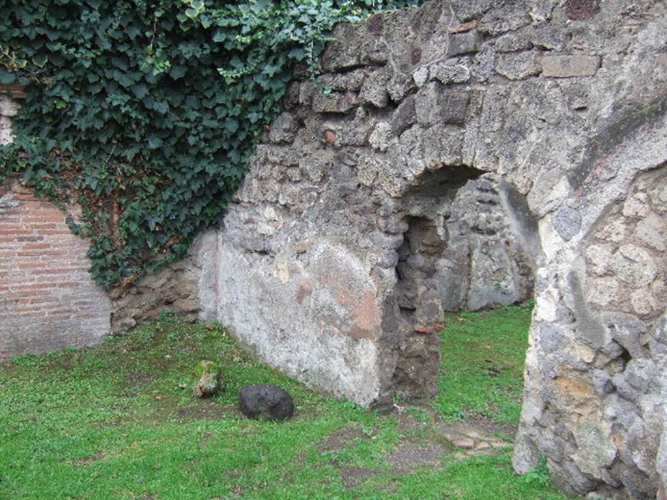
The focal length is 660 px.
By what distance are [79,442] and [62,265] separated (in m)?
2.24

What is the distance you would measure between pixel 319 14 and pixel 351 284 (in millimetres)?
2031

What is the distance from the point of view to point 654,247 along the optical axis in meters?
3.11

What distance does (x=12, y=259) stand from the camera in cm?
578

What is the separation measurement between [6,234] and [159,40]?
7.03 feet

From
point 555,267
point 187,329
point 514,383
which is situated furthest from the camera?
point 187,329

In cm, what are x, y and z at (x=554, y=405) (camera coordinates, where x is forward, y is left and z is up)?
(351, -117, -82)

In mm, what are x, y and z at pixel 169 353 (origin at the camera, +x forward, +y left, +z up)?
(6035, 1493, -941)

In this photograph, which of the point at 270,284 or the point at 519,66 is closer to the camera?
the point at 519,66

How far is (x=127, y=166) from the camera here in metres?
6.01

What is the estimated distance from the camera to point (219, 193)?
20.8 feet

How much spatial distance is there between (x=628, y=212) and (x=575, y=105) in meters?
0.62

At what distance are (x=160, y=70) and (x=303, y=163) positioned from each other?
57.9 inches

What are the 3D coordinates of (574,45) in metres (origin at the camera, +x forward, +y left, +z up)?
(3.39, -1.24, 1.05)

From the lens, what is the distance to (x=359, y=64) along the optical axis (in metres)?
4.71

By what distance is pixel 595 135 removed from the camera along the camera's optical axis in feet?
10.8

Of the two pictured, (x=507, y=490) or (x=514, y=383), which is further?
(x=514, y=383)

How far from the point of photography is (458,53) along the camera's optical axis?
4012mm

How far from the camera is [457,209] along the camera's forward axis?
311 inches

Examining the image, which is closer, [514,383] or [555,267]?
[555,267]

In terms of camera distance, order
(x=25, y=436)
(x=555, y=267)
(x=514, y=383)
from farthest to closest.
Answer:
1. (x=514, y=383)
2. (x=25, y=436)
3. (x=555, y=267)

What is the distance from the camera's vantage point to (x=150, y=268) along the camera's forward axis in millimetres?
6391

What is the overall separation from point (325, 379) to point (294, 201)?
1.45 m
